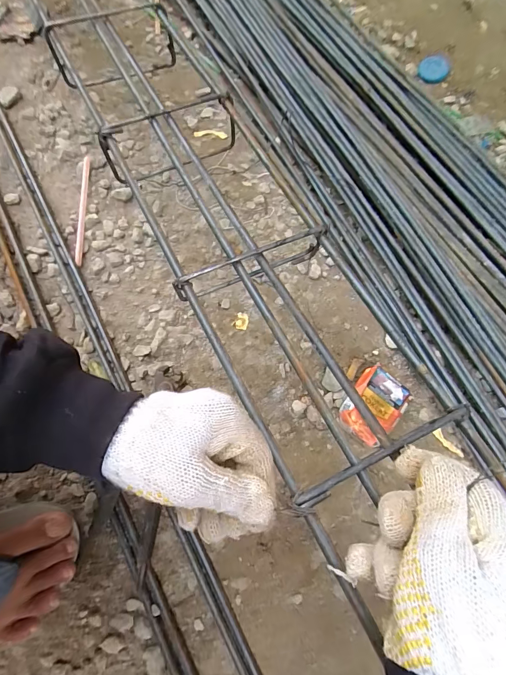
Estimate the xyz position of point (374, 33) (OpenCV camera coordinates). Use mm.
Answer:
(235, -590, 705)

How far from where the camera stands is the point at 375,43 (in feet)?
2.306

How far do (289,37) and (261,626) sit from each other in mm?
895

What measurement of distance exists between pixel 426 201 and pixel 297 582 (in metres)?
0.530

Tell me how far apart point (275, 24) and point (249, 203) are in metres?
0.410

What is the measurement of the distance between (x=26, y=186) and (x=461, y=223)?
2.120ft

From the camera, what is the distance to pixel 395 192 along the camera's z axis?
1.759ft

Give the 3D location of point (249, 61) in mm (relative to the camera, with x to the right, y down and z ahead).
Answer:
(-5, -467, 616)

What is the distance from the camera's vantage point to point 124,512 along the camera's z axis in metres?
0.385

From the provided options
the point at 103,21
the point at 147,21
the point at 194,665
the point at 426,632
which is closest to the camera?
the point at 426,632

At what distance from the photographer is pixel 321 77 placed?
63.3 centimetres

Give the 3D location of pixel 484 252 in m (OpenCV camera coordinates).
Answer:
(0.326, -0.120, 0.511)

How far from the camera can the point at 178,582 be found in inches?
14.72

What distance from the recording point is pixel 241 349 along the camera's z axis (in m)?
0.466

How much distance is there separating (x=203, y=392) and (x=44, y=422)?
0.311 feet

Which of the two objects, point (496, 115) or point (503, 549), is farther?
point (496, 115)

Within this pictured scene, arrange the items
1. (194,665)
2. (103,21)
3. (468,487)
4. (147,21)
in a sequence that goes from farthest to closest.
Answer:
(147,21) > (103,21) > (194,665) > (468,487)

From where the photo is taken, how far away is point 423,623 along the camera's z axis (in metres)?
0.160

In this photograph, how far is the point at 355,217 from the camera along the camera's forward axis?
1.736 feet

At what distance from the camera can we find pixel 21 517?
0.352 metres

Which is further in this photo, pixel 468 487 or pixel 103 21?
pixel 103 21

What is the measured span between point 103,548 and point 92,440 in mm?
248
